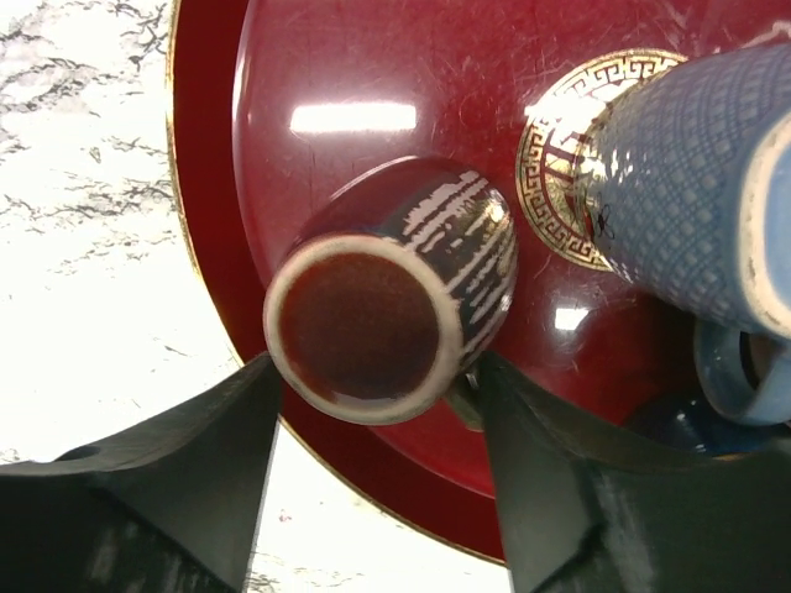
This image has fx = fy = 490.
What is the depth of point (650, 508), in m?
0.049
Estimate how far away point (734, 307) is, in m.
0.086
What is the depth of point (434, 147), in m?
0.169
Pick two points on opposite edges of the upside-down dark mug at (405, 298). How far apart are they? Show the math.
Physical size ≈ 4.8 cm
Opposite edges: (314, 216), (473, 359)
Size in pixels = √((473 - 314)² + (359 - 216)²) = 214 px
